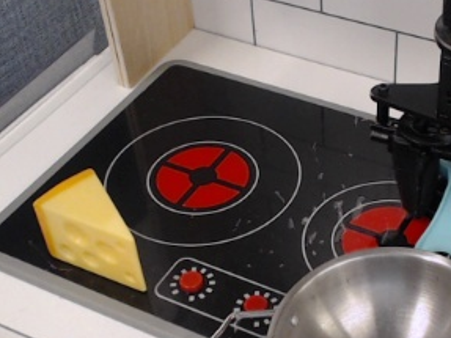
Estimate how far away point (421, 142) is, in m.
0.468
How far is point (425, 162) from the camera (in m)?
0.487
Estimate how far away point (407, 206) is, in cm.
49.3
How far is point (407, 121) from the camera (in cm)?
46.6
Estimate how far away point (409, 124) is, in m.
0.467
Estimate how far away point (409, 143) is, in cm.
46.3
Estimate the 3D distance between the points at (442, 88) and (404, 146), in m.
0.040
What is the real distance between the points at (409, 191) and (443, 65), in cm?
7.8
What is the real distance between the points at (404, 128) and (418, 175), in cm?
2.6
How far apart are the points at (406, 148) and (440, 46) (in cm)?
6.4
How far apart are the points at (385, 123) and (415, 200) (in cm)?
4.3
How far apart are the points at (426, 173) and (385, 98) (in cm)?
5.1
